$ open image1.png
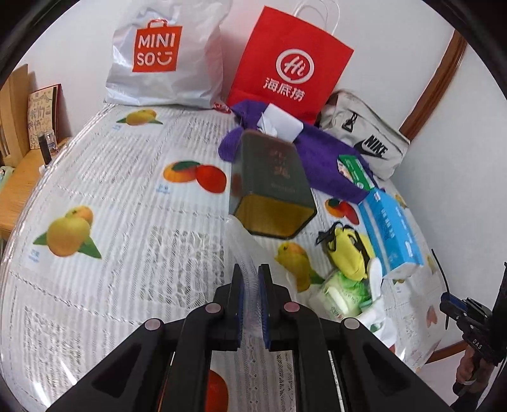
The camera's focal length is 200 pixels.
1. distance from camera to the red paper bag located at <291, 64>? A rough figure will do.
Around 0.31 m
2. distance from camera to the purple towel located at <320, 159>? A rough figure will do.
Around 0.39 m
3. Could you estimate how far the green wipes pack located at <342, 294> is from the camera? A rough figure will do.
Around 0.18 m
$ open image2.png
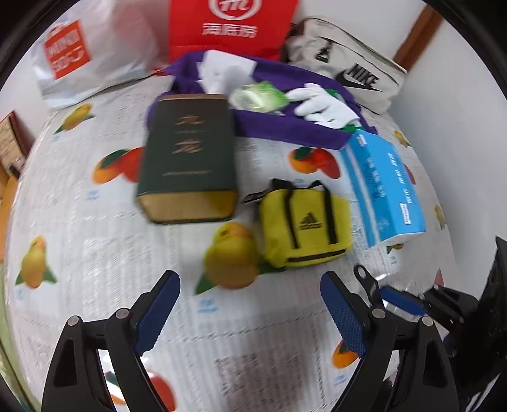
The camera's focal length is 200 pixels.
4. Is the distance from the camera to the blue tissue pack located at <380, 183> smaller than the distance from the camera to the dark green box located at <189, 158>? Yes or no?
No
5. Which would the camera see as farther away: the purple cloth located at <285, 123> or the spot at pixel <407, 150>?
The spot at pixel <407, 150>
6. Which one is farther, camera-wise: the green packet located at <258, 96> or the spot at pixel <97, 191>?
The green packet located at <258, 96>
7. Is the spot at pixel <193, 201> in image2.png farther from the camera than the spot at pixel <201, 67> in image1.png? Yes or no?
No
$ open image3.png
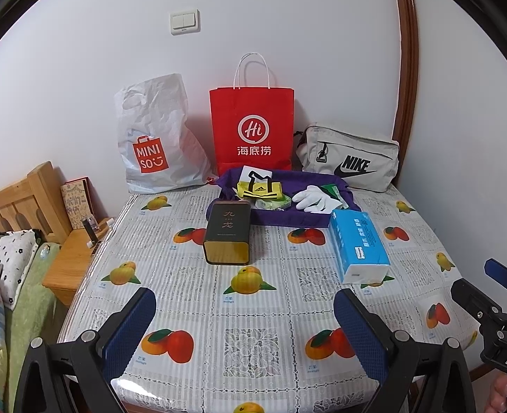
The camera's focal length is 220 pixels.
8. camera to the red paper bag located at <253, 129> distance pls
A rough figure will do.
Around 0.57 m
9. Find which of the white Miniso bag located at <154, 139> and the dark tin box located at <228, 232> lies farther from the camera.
The white Miniso bag
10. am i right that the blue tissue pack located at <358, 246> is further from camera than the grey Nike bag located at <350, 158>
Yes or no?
No
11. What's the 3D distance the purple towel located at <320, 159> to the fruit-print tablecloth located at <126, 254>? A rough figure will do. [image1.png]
Around 0.39 m
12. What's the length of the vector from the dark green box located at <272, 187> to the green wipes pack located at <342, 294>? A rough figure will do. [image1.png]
Around 0.13 m
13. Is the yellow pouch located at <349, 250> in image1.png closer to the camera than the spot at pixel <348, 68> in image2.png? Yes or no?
Yes
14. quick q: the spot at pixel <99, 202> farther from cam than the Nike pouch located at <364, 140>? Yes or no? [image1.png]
No
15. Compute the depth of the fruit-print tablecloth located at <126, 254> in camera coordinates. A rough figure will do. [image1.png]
Around 0.15 m
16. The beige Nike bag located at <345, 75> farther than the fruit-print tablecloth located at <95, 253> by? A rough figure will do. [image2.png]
Around 0.17 m
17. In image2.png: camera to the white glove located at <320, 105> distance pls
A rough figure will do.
Around 0.26 m
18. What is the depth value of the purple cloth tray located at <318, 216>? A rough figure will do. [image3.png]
Around 0.46 m
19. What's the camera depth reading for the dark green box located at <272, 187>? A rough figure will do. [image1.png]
Around 0.18 m
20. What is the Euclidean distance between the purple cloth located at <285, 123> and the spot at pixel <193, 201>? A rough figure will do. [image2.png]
Around 0.16 m
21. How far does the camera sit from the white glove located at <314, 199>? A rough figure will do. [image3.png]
Around 0.51 m
